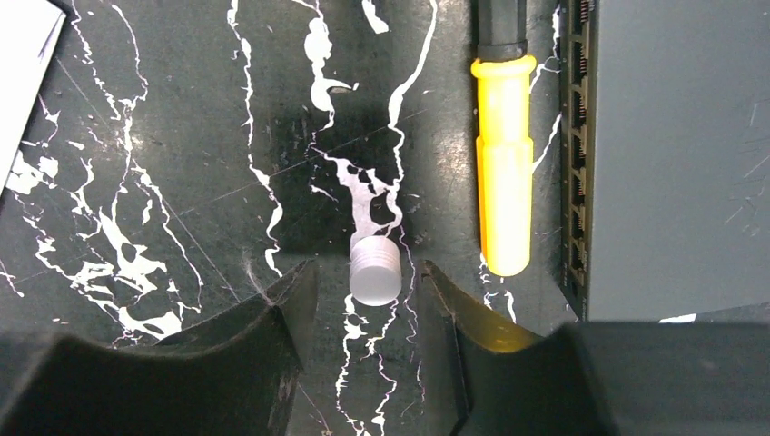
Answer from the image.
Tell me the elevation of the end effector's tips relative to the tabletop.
16 millimeters

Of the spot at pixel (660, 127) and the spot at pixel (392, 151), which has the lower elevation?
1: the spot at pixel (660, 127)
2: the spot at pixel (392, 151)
2: the spot at pixel (392, 151)

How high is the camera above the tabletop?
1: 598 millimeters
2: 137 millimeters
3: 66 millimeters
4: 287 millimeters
2: 137 millimeters

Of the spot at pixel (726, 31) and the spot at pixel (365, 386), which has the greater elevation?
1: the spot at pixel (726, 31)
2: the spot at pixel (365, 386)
1: the spot at pixel (726, 31)

